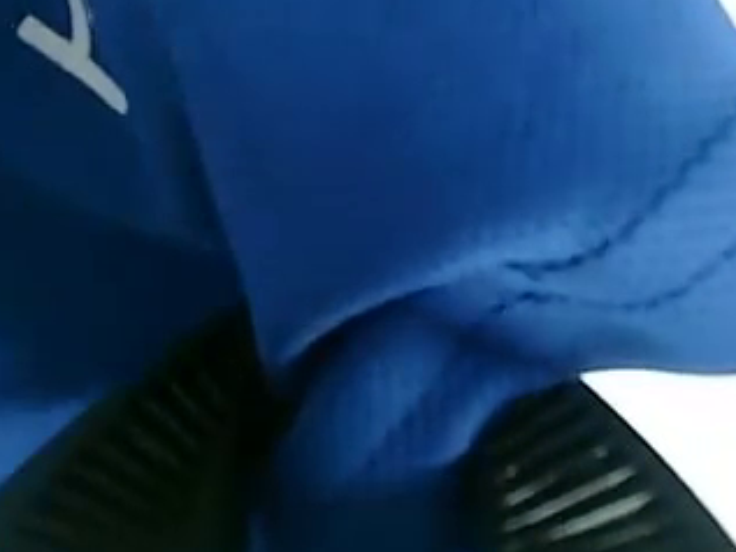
1. What's the camera's distance to point (80, 451), in centimeters? Number only.
10.4
2. Does the gap between the lens and point (597, 525) exceed 20 cm?
no
3. Need depth of point (621, 536) from the camera. Measure in centimeters. Number only.
9.1
4. Could you estimate how far point (600, 490) is from the camera, in centimeters? Number only.
9.7
